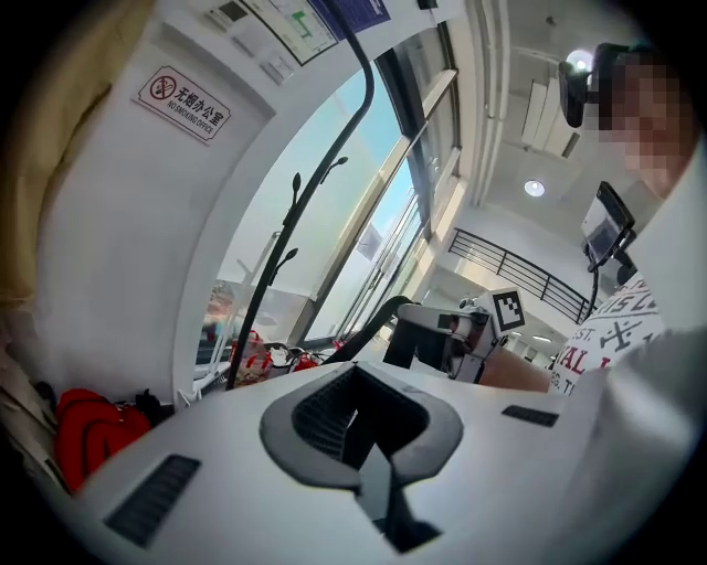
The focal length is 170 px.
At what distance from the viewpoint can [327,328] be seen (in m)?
1.934

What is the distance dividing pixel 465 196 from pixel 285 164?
15.904 ft

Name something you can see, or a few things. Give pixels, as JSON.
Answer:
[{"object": "black strap", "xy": [370, 327]}]

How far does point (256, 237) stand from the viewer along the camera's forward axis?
0.845 m

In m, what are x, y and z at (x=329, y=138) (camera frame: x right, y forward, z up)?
(-0.153, 0.868, 0.910)

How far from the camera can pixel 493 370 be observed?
186mm

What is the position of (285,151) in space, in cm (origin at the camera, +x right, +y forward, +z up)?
(-36.2, 72.0, 68.8)

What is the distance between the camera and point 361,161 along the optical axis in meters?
1.172

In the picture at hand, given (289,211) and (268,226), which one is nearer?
(289,211)

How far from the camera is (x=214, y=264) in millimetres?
426

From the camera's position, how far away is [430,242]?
3675mm

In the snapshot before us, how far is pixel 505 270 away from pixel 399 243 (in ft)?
12.875

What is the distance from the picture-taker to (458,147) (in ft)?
9.194

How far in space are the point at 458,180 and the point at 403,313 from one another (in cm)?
512.7

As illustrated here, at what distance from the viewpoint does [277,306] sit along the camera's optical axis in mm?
1205

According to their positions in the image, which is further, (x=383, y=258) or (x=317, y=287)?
(x=383, y=258)

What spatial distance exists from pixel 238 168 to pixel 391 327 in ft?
12.065

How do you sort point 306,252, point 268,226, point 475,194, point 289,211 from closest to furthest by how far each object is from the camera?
1. point 289,211
2. point 268,226
3. point 306,252
4. point 475,194
